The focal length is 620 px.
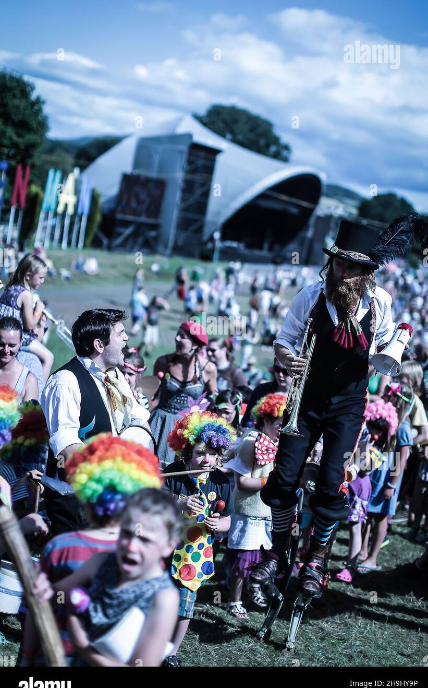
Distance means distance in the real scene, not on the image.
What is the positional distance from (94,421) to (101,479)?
1.04 m

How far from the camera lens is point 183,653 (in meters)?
4.11

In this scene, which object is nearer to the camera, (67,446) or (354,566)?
(67,446)

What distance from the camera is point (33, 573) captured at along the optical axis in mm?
2239

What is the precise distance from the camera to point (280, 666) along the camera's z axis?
12.2ft

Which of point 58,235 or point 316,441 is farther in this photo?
point 58,235

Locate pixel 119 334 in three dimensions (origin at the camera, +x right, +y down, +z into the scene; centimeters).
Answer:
(-57, -6, 372)

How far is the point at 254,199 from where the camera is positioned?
185 feet

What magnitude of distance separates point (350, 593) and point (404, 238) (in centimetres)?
324

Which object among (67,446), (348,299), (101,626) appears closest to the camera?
(101,626)

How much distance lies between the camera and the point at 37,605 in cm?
222

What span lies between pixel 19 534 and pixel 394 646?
345 centimetres

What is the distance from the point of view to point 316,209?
62306 millimetres

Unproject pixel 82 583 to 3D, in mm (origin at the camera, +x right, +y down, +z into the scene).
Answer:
(-505, 915, 2378)

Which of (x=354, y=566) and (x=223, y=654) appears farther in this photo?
(x=354, y=566)

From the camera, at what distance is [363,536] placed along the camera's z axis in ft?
21.1

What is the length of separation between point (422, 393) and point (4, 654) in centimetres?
533

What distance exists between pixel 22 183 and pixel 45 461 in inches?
1223

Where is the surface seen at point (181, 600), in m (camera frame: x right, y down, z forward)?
(-0.20, 1.55, 3.75)

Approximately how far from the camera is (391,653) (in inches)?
175

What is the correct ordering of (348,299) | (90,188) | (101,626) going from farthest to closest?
(90,188) > (348,299) > (101,626)

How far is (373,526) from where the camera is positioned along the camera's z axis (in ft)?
21.8
